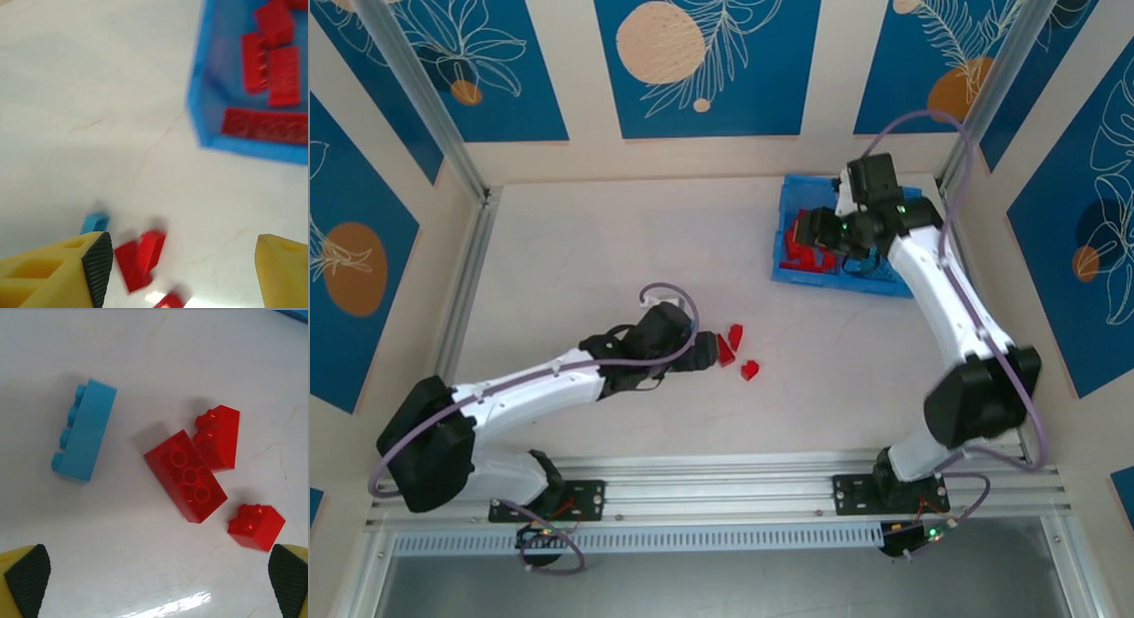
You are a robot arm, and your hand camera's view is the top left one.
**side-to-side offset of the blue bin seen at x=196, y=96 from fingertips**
right: 1.3 cm

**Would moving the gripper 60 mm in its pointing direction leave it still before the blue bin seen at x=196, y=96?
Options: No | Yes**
Yes

